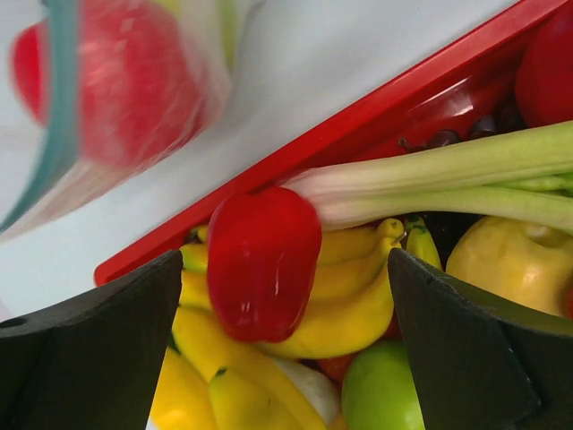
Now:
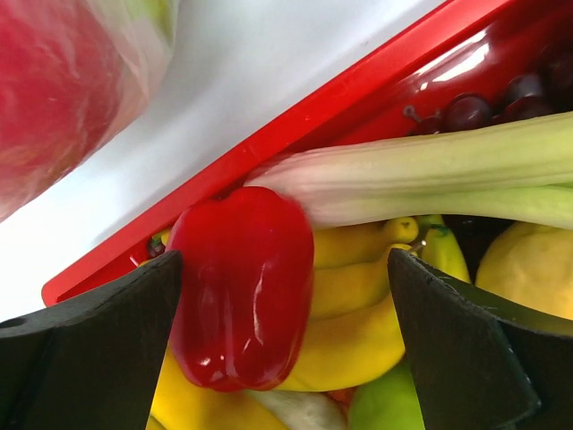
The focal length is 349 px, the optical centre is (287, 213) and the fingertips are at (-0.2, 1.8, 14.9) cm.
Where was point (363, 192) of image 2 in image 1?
[363, 193]
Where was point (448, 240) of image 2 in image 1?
[426, 236]
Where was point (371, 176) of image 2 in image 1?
[367, 180]
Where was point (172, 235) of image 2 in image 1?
[213, 219]
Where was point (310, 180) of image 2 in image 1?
[321, 185]
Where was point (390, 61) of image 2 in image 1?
[388, 97]
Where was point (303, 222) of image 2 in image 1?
[314, 217]
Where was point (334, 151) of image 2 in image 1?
[341, 165]
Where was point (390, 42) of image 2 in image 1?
[389, 83]
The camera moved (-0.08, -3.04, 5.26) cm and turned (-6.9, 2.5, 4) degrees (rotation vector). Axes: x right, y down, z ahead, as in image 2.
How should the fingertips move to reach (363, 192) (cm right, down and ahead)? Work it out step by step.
Same point in image 1: (363, 193)
Lens distortion: small
Without the rotation = (363, 193) rotated by (6.9, -2.5, -4) degrees = (345, 146)
Parallax in y = 146 - 192 = -46 px
Pixels from centre = 146 - 213 = -67 px
Depth = (focal length * move down - pixels from centre * move ahead) / parallax = (349 * (-3.04) - (-67) * 5.26) / (-46) = (-1060.96 - (-352.42)) / (-46) = -708.54 / (-46) = 15.4 cm
Right of the camera = (x - centre x) * depth / focal length = (363 - 287) * 15.4 / 349 = 3.4 cm
Down from the camera = (y - centre y) * depth / focal length = (192 - 213) * 15.4 / 349 = -0.9 cm
From the fingertips = (right, down, depth) - fingertips = (3.4, -0.9, 15.4) - (-0.2, 1.8, 14.9) = (3.6, -2.7, 0.5) cm
Between the fingers? no
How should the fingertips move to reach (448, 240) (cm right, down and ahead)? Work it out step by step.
Same point in image 1: (426, 236)
Lens distortion: small
Without the rotation = (426, 236) rotated by (6.9, -2.5, -4) degrees = (409, 185)
Parallax in y = 185 - 240 = -55 px
Pixels from centre = 185 - 213 = -28 px
Depth = (focal length * move down - pixels from centre * move ahead) / parallax = (349 * (-3.04) - (-28) * 5.26) / (-55) = (-1060.96 - (-147.28)) / (-55) = -913.68 / (-55) = 16.6 cm
Right of the camera = (x - centre x) * depth / focal length = (448 - 287) * 16.6 / 349 = 7.7 cm
Down from the camera = (y - centre y) * depth / focal length = (240 - 213) * 16.6 / 349 = 1.3 cm
From the fingertips = (right, down, depth) - fingertips = (7.7, 1.3, 16.6) - (-0.2, 1.8, 14.9) = (7.9, -0.5, 1.7) cm
Between the fingers? no
